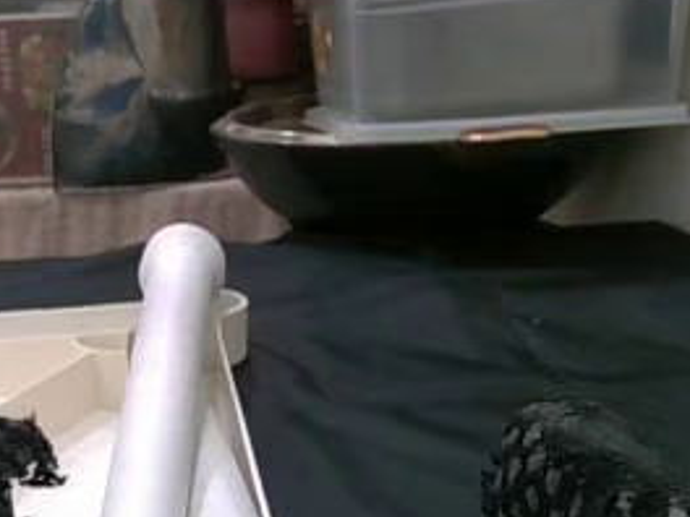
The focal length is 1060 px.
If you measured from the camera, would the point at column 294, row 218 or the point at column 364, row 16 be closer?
The point at column 364, row 16

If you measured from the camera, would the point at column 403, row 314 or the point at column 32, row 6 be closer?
The point at column 403, row 314

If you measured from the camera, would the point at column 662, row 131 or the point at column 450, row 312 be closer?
The point at column 450, row 312

